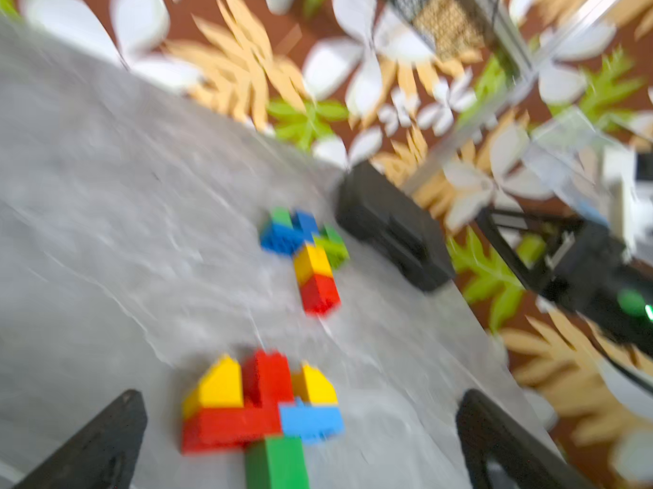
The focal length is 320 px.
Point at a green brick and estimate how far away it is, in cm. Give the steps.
Pixel: (275, 463)
Opposite edges: (246, 481), (306, 471)
Apparent size = √((306 - 246)² + (481 - 471)²) = 61 px
Actual size ≈ 4.3 cm
Depth = focal length × actual size / apparent size = 320 × 4.3 / 61 = 22.6 cm
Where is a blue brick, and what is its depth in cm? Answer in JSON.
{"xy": [313, 423], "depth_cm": 25.0}
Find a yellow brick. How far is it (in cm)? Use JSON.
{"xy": [310, 261], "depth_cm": 39.0}
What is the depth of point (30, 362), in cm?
19.8
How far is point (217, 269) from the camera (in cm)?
33.3
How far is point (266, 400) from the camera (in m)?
0.239
